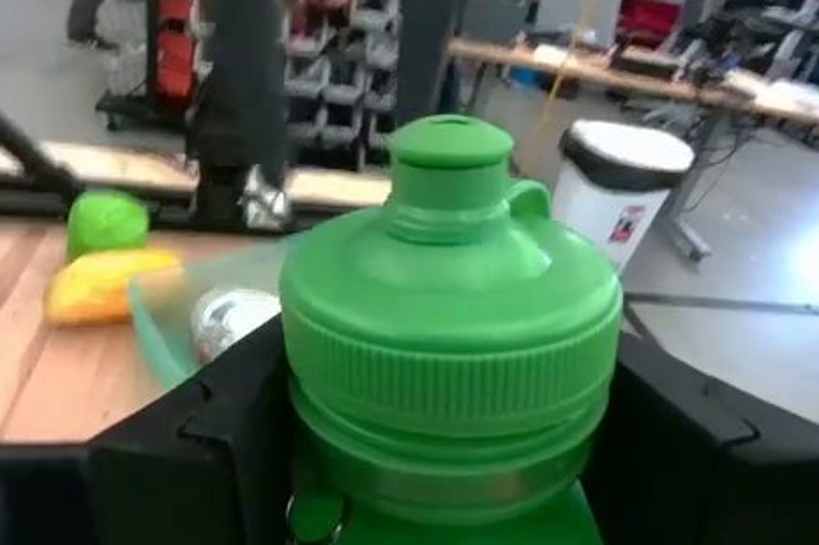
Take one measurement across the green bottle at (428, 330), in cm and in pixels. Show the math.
Physical span ≈ 4.4 cm
Endpoints: (285, 330), (618, 330)
Apparent span = 618 − 285 = 333 px
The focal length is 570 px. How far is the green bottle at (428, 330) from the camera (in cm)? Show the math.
Distance = focal length × physical span ÷ apparent span = 570 × 4.4 ÷ 333 = 7.5 cm
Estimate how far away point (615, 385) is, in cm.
7.7
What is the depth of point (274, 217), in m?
0.647
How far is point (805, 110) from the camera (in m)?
2.352
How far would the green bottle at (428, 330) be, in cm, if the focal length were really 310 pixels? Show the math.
Distance = focal length × physical span ÷ apparent span = 310 × 4.4 ÷ 333 = 4.1 cm
